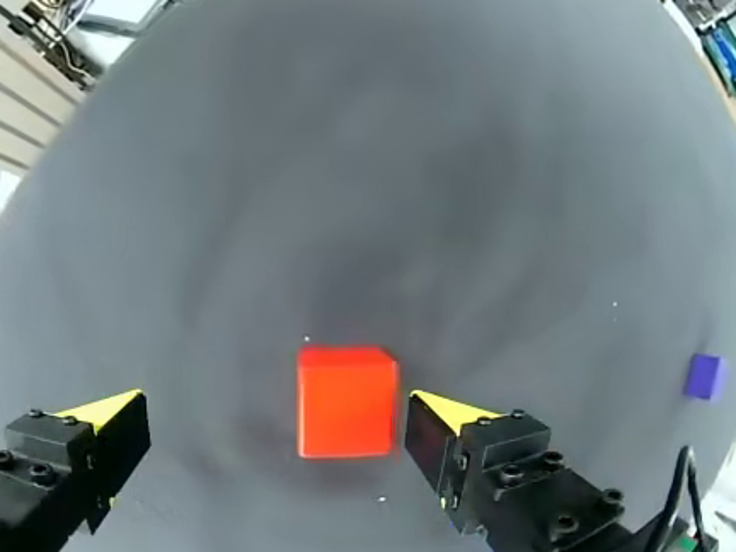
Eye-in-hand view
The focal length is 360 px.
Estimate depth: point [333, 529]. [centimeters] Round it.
Roughly 13 centimeters
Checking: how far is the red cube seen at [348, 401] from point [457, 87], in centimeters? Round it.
Roughly 13 centimeters
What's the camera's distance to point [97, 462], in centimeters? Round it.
Roughly 6 centimeters
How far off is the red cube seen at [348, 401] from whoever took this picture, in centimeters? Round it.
Roughly 10 centimeters
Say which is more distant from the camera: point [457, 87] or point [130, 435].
Point [457, 87]
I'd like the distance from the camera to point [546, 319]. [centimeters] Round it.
Roughly 14 centimeters
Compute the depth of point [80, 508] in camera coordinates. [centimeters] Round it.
Roughly 5 centimeters
